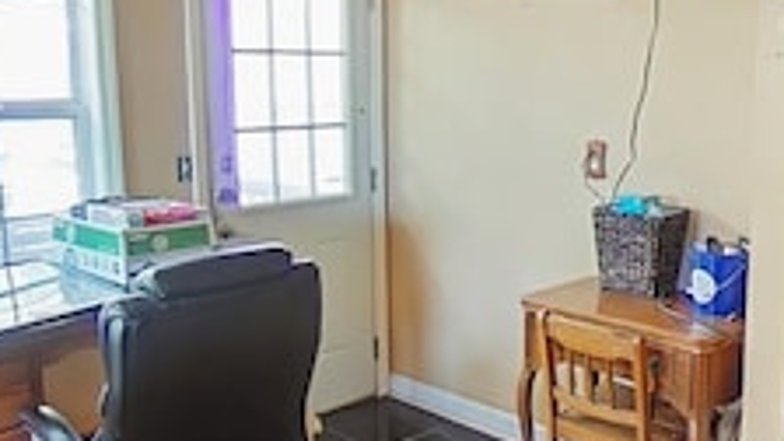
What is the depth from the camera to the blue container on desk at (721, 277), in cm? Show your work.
Edges: (716, 238), (716, 318)
True size across the view ≈ 23.0 cm
Size in the image = 318 − 238 = 80 px
Focal length ≈ 900 px
Depth = focal length × true size ÷ size in the image = 900 × 23.0 ÷ 80 = 258.8 cm
